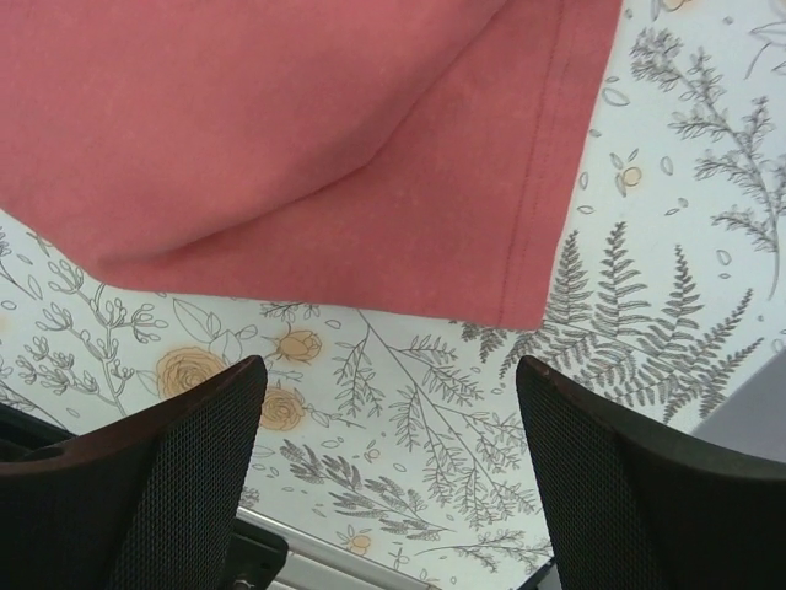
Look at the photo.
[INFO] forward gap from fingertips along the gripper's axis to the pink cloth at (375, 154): 8.5 cm
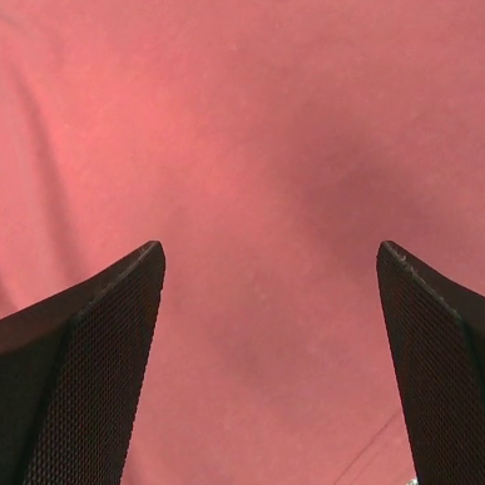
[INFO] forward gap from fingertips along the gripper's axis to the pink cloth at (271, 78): 12.1 cm
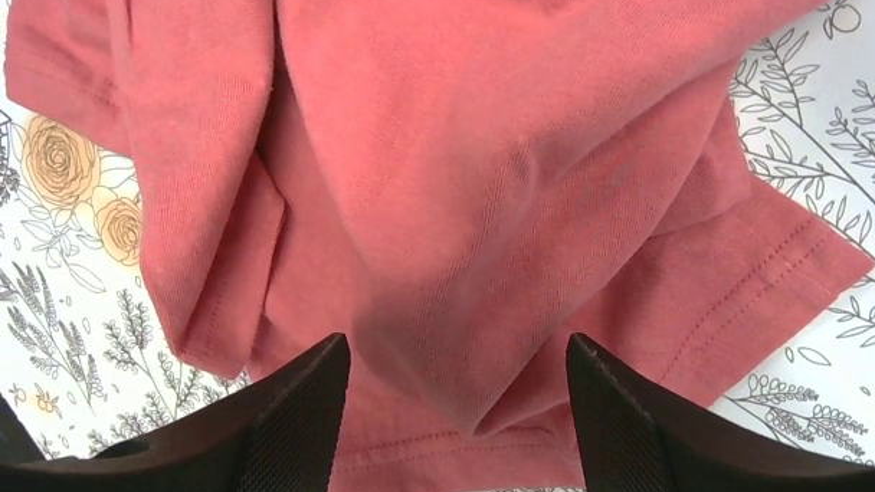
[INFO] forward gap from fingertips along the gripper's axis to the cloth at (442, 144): 3.2 cm
